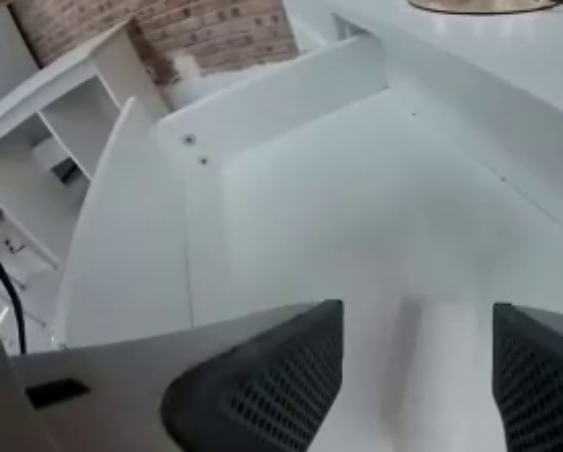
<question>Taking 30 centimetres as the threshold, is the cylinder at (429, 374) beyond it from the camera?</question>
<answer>No</answer>
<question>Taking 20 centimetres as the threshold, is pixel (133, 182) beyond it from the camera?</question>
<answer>Yes</answer>
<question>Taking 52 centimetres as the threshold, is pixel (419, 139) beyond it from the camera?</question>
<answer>No</answer>
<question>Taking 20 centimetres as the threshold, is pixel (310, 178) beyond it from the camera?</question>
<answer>Yes</answer>
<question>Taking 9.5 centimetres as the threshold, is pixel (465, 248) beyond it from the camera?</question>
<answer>Yes</answer>
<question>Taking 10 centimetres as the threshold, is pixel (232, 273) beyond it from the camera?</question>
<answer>Yes</answer>
